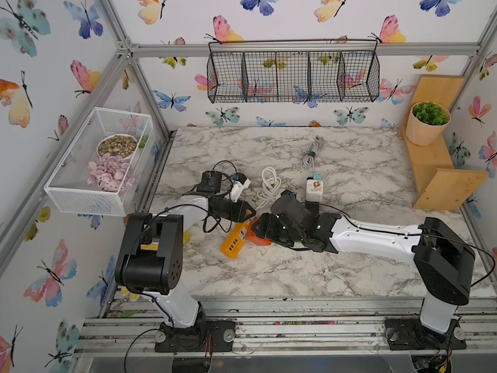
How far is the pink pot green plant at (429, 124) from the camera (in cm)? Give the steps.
Endpoints: (429, 101), (429, 146)
Real size ~ 16.6 cm
Size in the image = 146 - 101 = 45 px
Focal length ~ 280 px
Depth = focal length * real size / size in the image = 280 * 16.6 / 45 = 103.3 cm
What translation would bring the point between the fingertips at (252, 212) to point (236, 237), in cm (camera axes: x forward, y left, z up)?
-7.6, 3.9, -6.4
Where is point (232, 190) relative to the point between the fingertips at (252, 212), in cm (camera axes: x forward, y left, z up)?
-8.4, 4.8, 8.2
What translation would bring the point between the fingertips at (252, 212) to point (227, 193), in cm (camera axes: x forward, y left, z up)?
-10.5, 6.0, 7.6
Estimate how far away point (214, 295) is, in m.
0.83
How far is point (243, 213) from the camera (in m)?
0.87
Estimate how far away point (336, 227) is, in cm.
60.7
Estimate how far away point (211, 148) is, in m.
1.18
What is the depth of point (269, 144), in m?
1.20
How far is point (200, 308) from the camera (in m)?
0.68
